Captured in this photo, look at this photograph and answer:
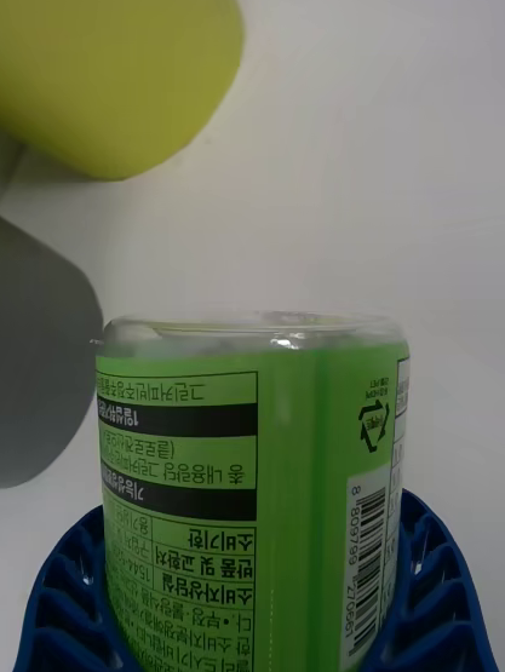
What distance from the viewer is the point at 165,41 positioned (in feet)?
0.767

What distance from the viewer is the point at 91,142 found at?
26.2 centimetres

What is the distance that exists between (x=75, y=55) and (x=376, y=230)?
156mm

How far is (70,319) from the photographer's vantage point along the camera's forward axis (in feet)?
0.880

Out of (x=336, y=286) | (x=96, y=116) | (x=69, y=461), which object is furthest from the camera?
(x=69, y=461)

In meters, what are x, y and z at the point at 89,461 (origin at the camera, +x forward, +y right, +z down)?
(0.264, -0.091, 0.070)

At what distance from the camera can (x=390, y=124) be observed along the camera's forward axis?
227 millimetres

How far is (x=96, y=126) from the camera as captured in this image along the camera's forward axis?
0.822 feet

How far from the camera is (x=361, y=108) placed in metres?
0.236

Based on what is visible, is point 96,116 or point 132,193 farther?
point 132,193

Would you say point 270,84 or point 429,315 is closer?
point 429,315

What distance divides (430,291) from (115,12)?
183mm

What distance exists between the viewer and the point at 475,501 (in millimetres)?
178

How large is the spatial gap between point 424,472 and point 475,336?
0.059m

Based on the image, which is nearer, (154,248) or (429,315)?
(429,315)

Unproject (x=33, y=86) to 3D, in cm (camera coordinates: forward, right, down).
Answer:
(21.7, -10.0, -11.4)

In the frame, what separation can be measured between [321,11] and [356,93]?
0.062m

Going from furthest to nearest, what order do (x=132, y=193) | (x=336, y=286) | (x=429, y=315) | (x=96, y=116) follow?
(x=132, y=193) > (x=96, y=116) > (x=336, y=286) > (x=429, y=315)

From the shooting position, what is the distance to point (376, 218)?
0.220m

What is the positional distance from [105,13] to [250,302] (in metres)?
0.142

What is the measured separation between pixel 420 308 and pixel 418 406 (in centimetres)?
4.2

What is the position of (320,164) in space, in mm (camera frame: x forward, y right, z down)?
(240, 34, -87)

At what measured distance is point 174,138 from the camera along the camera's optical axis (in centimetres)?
27.9
